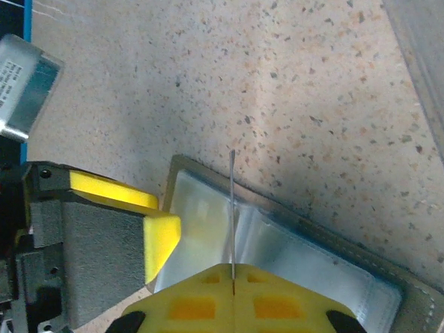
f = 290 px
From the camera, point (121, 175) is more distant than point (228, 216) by 9.7 centimeters.
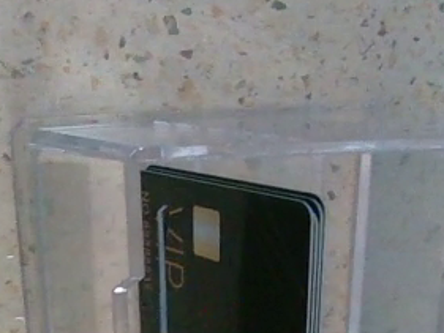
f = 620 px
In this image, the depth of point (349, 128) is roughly 17.5 centimeters.
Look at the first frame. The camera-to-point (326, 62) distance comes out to 12.6 centimeters.
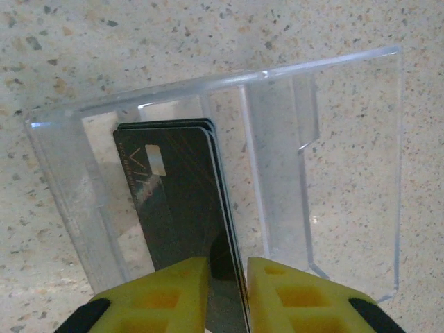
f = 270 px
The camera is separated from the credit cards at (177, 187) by 8.8 centimeters.
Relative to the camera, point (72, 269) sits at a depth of 11.7 centimeters.
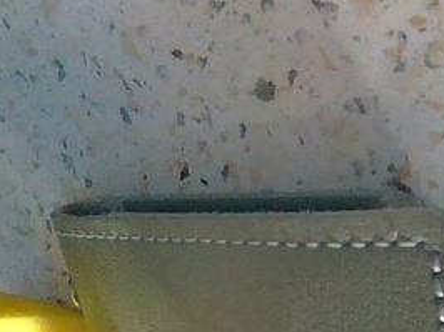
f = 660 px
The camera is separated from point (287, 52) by 9.5 centimeters.
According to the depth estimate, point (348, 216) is 7.7 centimeters from the camera.
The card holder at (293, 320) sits 8.5 centimeters from the camera.
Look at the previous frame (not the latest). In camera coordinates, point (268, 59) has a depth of 13.9 centimeters.
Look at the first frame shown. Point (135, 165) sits 24.6 centimeters from the camera.
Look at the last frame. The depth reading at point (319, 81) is 9.2 centimeters.
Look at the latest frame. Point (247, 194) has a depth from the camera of 10.6 centimeters.
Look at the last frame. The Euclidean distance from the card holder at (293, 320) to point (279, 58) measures 3.7 centimeters.
